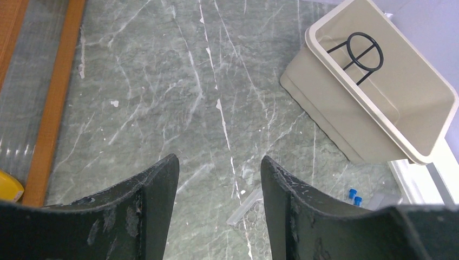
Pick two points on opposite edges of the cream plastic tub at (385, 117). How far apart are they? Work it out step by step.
Physical size ≈ 28.2 cm
Edge pixels: (310, 26), (430, 154)
Size in the image = √((430 − 310)² + (154 − 26)²) = 175 px
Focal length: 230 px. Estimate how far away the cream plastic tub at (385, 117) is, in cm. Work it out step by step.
Distance from the camera = focal length × physical size ÷ size in the image = 230 × 28.2 ÷ 175 = 37.1 cm
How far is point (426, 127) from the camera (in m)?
0.43
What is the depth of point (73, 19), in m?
0.38
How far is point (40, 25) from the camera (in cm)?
37.9
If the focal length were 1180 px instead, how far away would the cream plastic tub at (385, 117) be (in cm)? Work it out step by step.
Distance from the camera = focal length × physical size ÷ size in the image = 1180 × 28.2 ÷ 175 = 190.1 cm
